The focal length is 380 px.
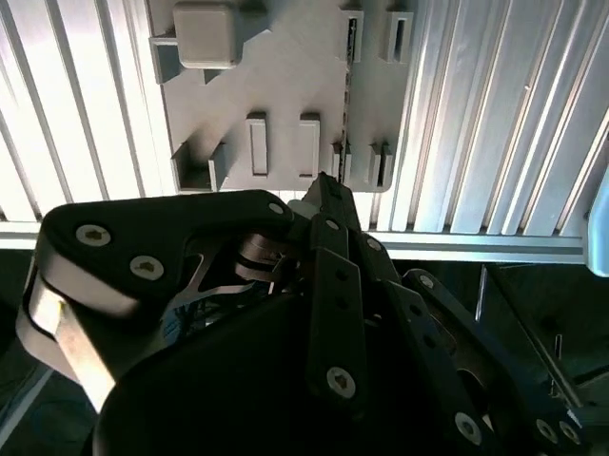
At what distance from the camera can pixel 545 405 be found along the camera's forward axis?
0.090 m

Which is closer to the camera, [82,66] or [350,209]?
[350,209]

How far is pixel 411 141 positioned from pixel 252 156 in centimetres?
14.8

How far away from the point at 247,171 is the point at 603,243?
0.352 metres

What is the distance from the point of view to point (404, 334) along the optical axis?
0.287 ft

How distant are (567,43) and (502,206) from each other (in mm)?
154

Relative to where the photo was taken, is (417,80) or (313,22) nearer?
(313,22)

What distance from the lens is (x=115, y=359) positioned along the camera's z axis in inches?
2.72

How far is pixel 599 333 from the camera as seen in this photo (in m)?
1.515

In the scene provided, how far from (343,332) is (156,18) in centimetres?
31.5

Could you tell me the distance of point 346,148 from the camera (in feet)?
1.106

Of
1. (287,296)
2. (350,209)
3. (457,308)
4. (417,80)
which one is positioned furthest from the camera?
(417,80)

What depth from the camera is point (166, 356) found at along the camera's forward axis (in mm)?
65

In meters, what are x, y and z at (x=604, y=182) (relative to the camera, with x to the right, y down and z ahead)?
(0.272, -0.038, 0.336)

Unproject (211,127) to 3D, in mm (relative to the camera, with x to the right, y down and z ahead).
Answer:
(-83, -88, 341)

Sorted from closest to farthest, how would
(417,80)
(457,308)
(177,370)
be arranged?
(177,370) → (457,308) → (417,80)

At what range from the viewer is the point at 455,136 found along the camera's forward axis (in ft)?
1.139

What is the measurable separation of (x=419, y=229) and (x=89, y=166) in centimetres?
34.3

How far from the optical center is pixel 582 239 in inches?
15.14

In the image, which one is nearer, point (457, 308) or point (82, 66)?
point (457, 308)

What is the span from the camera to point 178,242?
0.283 ft

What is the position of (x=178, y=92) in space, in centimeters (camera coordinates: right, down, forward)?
(-10.9, -11.5, 32.6)

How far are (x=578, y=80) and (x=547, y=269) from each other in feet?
4.095
